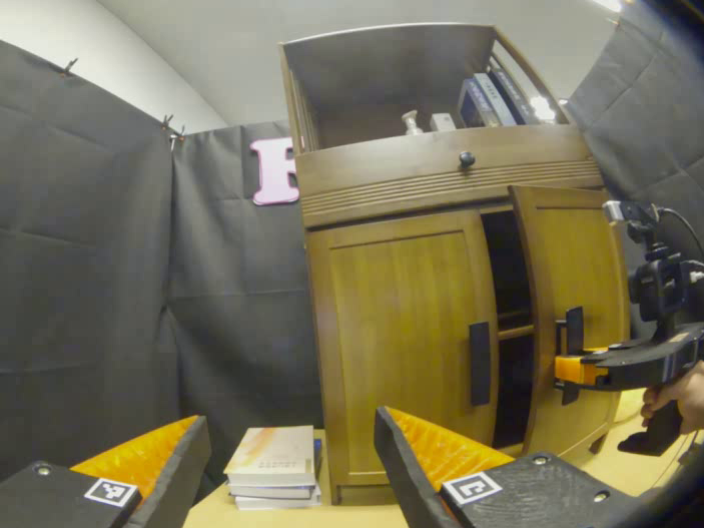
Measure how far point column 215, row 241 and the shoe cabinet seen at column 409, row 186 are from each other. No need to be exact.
About 894 mm
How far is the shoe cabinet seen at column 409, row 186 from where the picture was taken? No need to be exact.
About 531 mm
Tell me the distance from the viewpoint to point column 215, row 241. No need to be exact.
About 1164 mm
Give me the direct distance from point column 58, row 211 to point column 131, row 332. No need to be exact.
About 502 mm
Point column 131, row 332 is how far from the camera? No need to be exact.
About 831 mm
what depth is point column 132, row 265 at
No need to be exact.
About 908 mm
